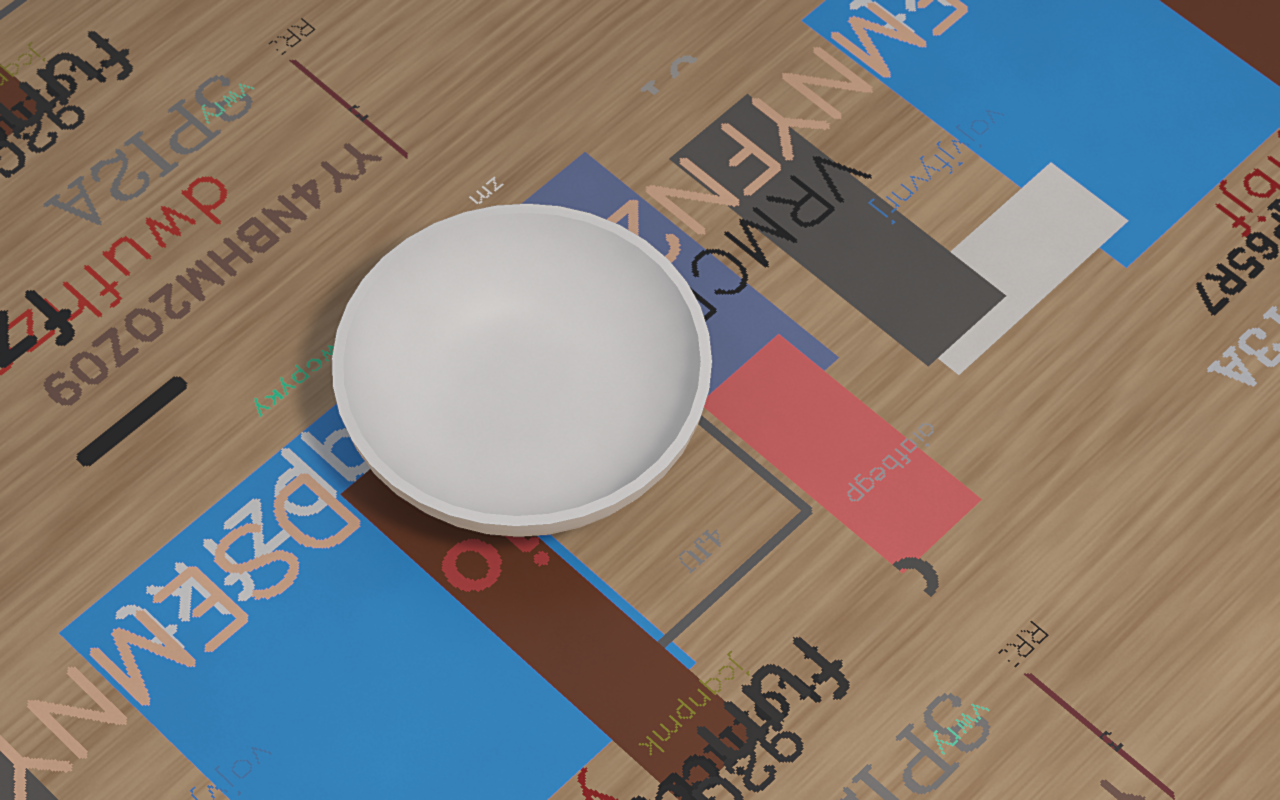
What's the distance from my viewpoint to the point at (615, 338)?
88.5 centimetres
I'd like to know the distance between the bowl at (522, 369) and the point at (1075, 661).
17.3 centimetres
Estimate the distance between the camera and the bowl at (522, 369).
88.4 centimetres
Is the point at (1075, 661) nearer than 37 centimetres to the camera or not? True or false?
false
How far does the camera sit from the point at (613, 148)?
92.8 centimetres
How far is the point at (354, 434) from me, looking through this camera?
84.1 centimetres
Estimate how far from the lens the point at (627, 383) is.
88.0 centimetres
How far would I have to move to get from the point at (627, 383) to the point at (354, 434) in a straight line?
8.3 centimetres
